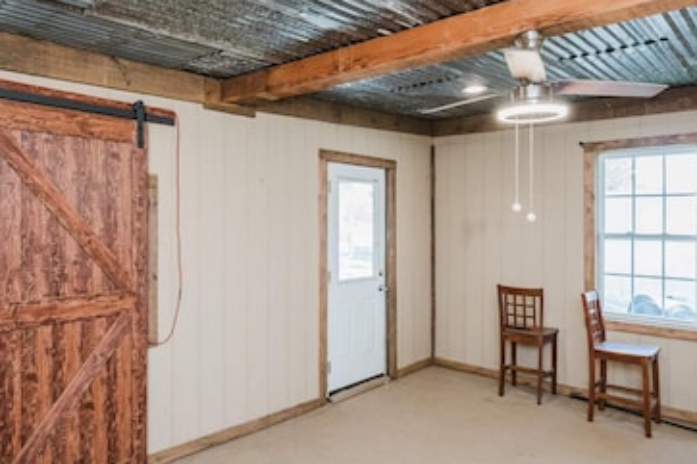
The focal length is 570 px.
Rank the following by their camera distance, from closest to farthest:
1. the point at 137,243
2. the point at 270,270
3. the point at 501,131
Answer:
the point at 137,243
the point at 270,270
the point at 501,131

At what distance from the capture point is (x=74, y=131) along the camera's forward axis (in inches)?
129

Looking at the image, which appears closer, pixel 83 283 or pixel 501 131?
pixel 83 283

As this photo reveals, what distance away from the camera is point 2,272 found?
2999 millimetres

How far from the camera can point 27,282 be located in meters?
3.09

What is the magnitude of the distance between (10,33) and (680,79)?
4.47 meters

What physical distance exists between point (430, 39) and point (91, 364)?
264 cm

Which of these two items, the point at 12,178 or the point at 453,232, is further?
the point at 453,232

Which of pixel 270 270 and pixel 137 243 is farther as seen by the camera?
pixel 270 270

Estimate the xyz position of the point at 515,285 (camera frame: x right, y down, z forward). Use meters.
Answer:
(1.62, 0.53, 5.65)

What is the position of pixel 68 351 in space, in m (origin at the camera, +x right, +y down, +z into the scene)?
(-1.62, 0.69, 3.25)

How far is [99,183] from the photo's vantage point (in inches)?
134

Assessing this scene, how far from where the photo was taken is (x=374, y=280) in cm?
559

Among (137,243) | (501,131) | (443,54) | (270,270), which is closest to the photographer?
(443,54)

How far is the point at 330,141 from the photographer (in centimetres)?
504

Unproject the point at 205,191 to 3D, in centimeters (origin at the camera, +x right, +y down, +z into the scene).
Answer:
(-102, -28, 405)

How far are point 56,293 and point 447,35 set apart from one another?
253 cm

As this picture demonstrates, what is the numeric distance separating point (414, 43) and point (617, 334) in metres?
3.39

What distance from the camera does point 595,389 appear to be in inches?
191

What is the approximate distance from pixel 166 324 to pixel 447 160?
3.54 meters

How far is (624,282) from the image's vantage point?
16.5 feet

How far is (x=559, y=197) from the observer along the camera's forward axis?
17.5 feet

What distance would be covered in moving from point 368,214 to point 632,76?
2.48m
